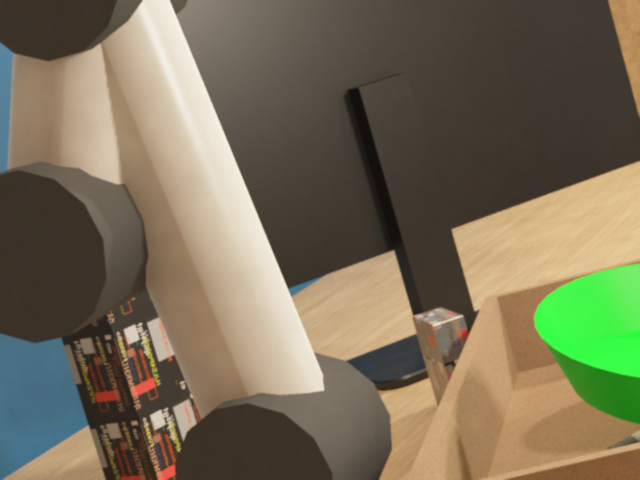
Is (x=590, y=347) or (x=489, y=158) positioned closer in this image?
(x=590, y=347)

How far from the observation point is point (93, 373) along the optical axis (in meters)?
1.560

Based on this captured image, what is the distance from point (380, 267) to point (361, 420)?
52.95 inches

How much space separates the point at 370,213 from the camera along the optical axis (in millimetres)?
1887

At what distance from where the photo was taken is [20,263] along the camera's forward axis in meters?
1.181

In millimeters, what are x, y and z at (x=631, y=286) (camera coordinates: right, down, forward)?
(232, 35, 1430)

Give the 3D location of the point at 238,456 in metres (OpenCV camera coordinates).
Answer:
(-0.051, 0.136, 1.203)

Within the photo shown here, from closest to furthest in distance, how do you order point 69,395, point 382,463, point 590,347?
point 382,463, point 590,347, point 69,395

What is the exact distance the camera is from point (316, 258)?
1.862 meters

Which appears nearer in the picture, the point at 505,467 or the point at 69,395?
the point at 505,467

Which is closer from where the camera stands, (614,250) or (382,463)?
(382,463)

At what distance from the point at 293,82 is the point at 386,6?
0.419 feet

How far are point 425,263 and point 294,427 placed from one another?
2.339 ft

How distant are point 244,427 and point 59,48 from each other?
0.858ft

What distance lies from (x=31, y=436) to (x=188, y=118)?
2.807 ft

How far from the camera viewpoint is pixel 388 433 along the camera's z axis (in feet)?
4.227

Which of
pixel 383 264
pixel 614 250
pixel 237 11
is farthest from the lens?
pixel 383 264

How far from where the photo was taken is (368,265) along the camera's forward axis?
2641 millimetres

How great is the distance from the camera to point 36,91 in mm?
1195

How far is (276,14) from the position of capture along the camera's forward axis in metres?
1.845

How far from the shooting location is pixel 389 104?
1866 mm

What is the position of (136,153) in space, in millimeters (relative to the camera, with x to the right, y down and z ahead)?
(-115, -54, 1201)

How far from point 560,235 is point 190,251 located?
1.278 metres
